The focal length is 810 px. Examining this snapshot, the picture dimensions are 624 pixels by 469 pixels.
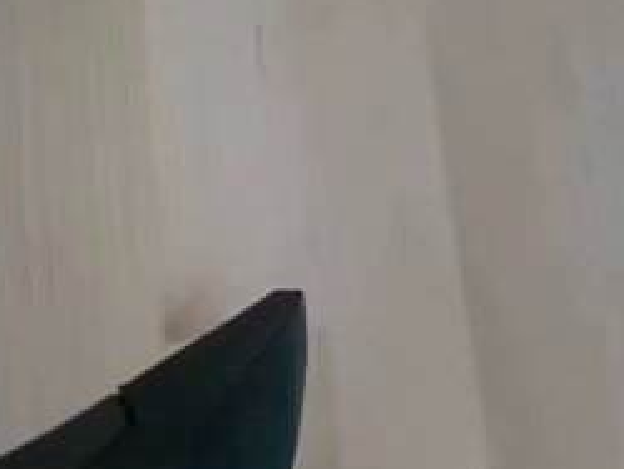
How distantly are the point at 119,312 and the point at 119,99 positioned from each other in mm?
65

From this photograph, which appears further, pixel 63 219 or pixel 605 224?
pixel 605 224

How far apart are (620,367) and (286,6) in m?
0.17

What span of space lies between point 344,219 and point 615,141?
10.5 centimetres

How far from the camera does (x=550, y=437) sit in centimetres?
26.0

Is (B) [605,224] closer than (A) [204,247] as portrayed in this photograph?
No

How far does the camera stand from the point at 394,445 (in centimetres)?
25.2

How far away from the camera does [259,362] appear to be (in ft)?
0.28

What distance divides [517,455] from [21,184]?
6.77 inches

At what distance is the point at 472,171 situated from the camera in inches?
10.73

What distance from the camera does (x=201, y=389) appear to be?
78 millimetres

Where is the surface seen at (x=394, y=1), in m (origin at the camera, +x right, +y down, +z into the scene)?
(0.029, -0.081, 0.279)

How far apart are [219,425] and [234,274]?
180 mm

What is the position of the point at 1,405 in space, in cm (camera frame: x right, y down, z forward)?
(-8.4, 4.6, 23.8)

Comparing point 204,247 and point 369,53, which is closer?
point 204,247

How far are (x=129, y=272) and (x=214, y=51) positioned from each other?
2.95 inches

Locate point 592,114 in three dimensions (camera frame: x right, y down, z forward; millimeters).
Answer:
(102, -44, 284)

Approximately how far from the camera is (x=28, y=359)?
24.1 cm

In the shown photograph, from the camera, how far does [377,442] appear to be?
0.25 metres

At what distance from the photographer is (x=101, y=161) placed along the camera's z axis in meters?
0.25

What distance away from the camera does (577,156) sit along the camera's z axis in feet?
0.92
